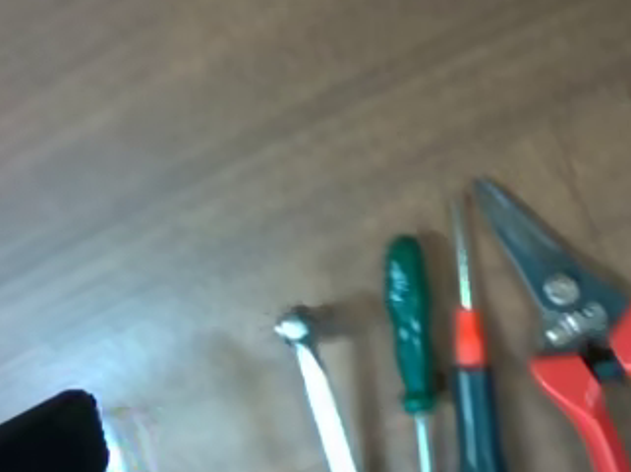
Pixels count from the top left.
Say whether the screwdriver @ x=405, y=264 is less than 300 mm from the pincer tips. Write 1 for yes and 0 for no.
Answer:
1
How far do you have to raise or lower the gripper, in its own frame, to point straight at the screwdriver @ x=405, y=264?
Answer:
down: 68 mm
